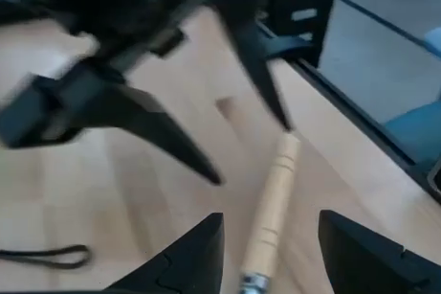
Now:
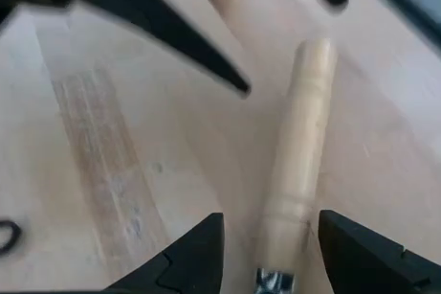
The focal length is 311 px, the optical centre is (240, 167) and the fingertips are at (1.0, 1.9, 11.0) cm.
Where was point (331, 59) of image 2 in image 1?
[293, 149]
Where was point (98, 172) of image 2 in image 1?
[140, 217]
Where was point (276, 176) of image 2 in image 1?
[256, 218]
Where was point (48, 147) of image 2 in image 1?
[108, 201]
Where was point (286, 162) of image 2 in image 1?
[262, 210]
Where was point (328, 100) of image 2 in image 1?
[293, 173]
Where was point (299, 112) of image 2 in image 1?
[271, 181]
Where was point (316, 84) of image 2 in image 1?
[284, 163]
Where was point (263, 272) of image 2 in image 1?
[245, 276]
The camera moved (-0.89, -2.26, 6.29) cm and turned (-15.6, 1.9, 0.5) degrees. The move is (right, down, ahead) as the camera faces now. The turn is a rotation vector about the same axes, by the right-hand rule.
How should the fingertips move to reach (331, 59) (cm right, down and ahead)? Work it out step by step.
In image 1: (293, 149)
Lens distortion: small
With the camera's turn undone = (293, 149) rotated by (15.6, -1.9, -0.5) degrees = (284, 60)
Parallax in x = 284 - 331 = -47 px
Pixels from centre = 284 - 240 = 44 px
Depth = (focal length * move right - pixels from centre * move ahead) / parallax = (311 * (-0.89) - 44 * 6.29) / (-47) = (-276.79 - 276.76) / (-47) = -553.55 / (-47) = 11.8 cm
Right of the camera = (x - centre x) * depth / focal length = (331 - 240) * 11.8 / 311 = 3.5 cm
Down from the camera = (y - centre y) * depth / focal length = (59 - 167) * 11.8 / 311 = -4.1 cm
Offset = (right, down, depth) - fingertips = (3.5, -4.1, 11.8) - (1.0, 1.9, 11.0) = (2.5, -6.0, 0.8) cm
Between the fingers? no
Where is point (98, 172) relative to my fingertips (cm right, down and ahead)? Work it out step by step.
In image 1: (140, 217)
Lens distortion: small
With the camera's turn undone = (140, 217) rotated by (15.6, -1.9, -0.5) degrees = (129, 133)
Parallax in y = 133 - 172 = -39 px
Pixels from centre = 133 - 167 = -34 px
Depth = (focal length * move down - pixels from centre * move ahead) / parallax = (311 * (-2.26) - (-34) * 6.29) / (-39) = (-702.86 - (-213.86)) / (-39) = -489 / (-39) = 12.5 cm
Right of the camera = (x - centre x) * depth / focal length = (98 - 240) * 12.5 / 311 = -5.7 cm
Down from the camera = (y - centre y) * depth / focal length = (172 - 167) * 12.5 / 311 = 0.2 cm
Offset = (right, down, depth) - fingertips = (-5.7, 0.2, 12.5) - (1.0, 1.9, 11.0) = (-6.7, -1.7, 1.5) cm
Between the fingers? no
